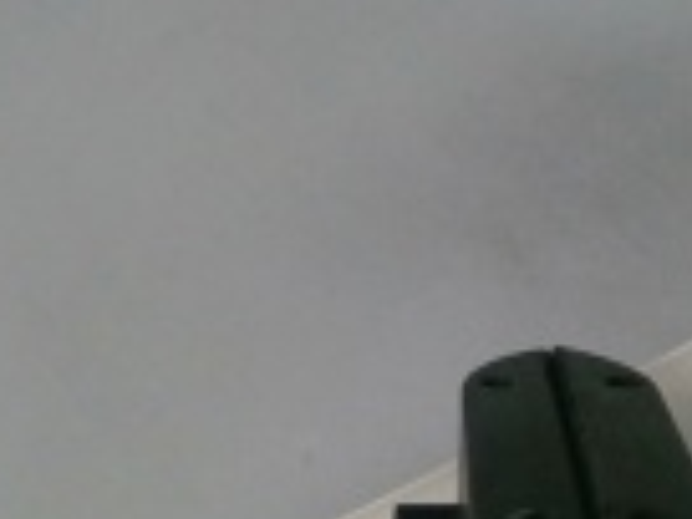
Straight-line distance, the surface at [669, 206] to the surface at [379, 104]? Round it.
0.06m.

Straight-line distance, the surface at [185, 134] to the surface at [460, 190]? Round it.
0.06m.

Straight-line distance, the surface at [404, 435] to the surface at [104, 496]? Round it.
0.05m.

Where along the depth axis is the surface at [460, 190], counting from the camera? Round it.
0.18m.

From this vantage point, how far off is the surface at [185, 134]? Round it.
0.21m.

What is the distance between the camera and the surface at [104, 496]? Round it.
0.18m.

